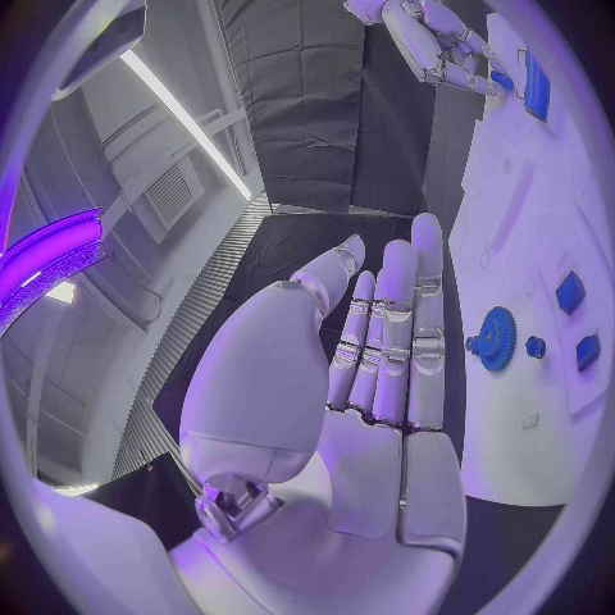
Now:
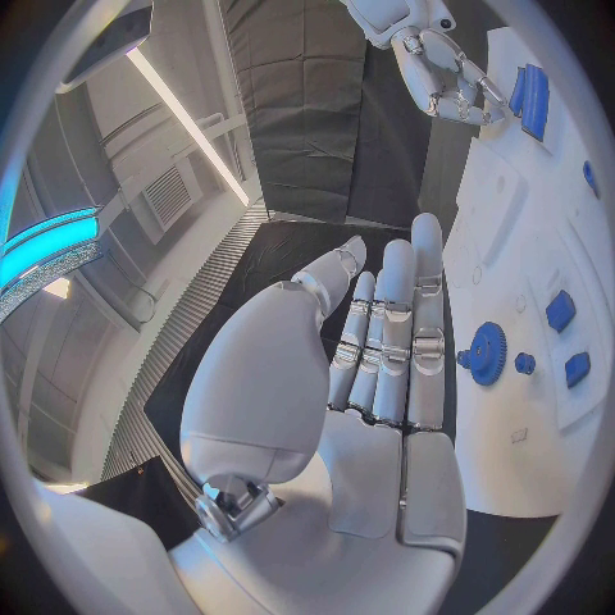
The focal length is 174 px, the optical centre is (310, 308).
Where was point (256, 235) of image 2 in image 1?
[259, 228]
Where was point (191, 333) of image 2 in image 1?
[197, 329]
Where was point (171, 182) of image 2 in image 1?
[172, 181]
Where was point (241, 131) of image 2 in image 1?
[241, 125]
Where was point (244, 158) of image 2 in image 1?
[244, 152]
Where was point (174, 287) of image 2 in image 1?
[179, 285]
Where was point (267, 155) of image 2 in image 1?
[267, 148]
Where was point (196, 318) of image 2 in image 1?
[202, 314]
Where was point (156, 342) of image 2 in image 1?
[163, 340]
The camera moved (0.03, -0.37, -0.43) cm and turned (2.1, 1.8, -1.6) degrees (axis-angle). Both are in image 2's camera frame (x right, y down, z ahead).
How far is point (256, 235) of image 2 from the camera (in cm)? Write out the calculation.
Match in image 1: (259, 228)
Lens distortion: too large to triangulate
Depth ≈ 131.9 cm
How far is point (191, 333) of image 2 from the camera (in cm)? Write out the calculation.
Match in image 1: (197, 329)
Lens distortion: too large to triangulate
Depth ≈ 100.4 cm
